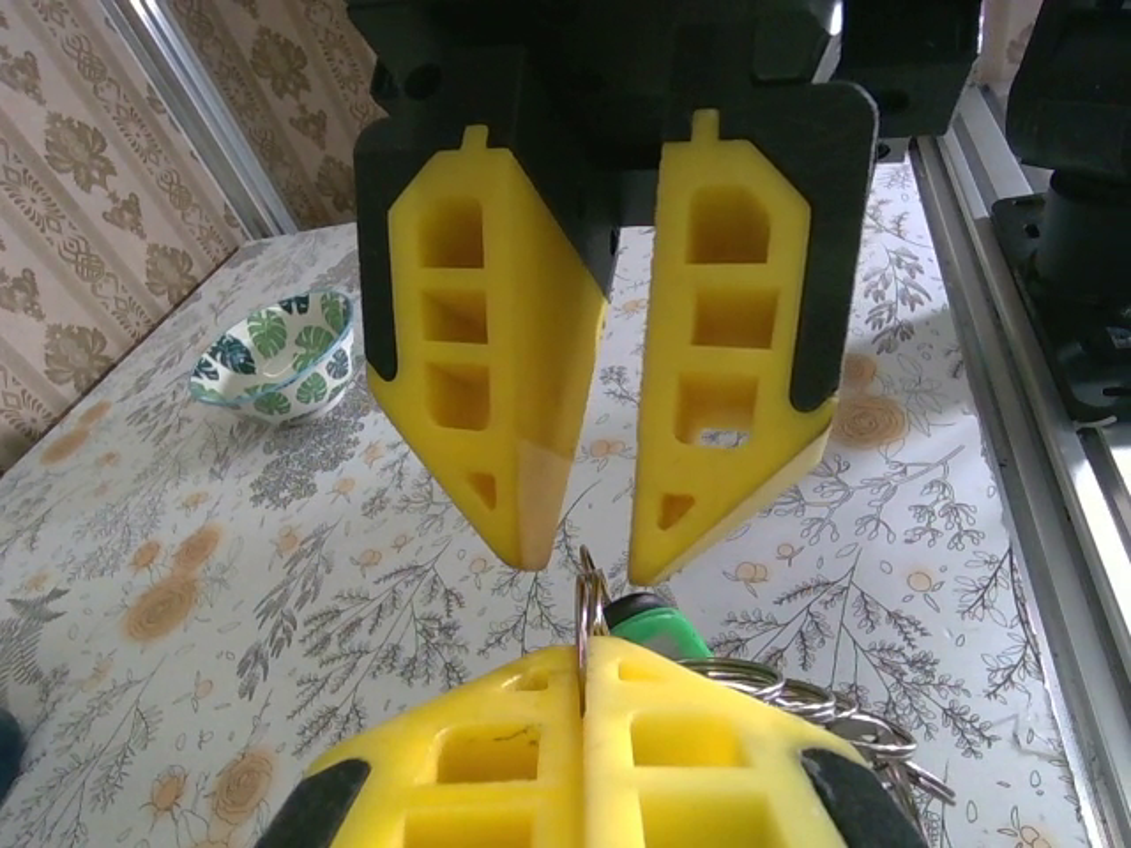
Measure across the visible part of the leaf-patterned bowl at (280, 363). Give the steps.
True size ≈ 11.1 cm
Opposite edges: (189, 391), (350, 341)
Size in pixels = √((350 - 189)² + (391 - 341)²) = 169 px
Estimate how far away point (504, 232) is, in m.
0.097
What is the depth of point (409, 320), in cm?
10.3
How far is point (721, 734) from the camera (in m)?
0.070
